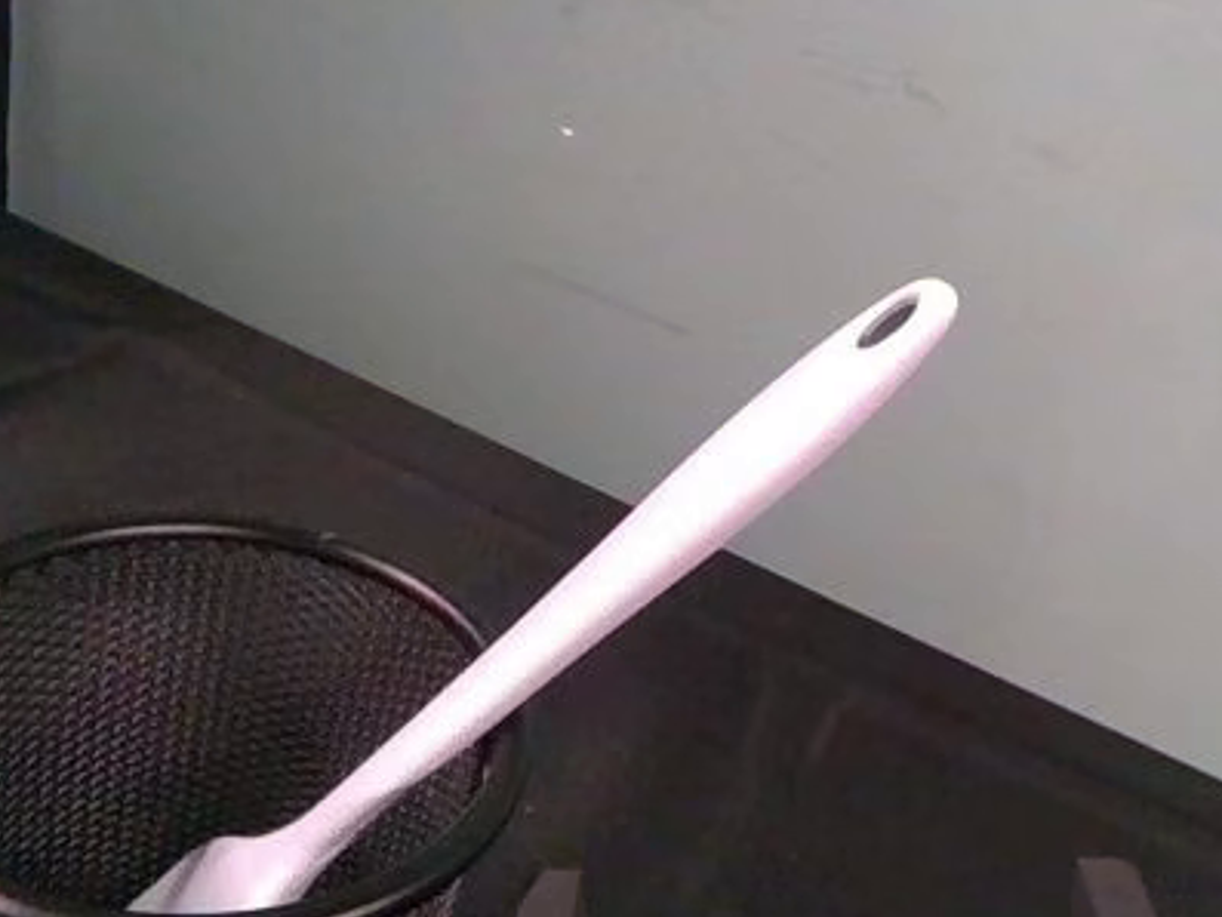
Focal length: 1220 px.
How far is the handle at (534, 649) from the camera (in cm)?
18.4
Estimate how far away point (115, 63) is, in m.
0.807
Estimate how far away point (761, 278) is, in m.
0.718
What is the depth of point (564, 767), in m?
0.329
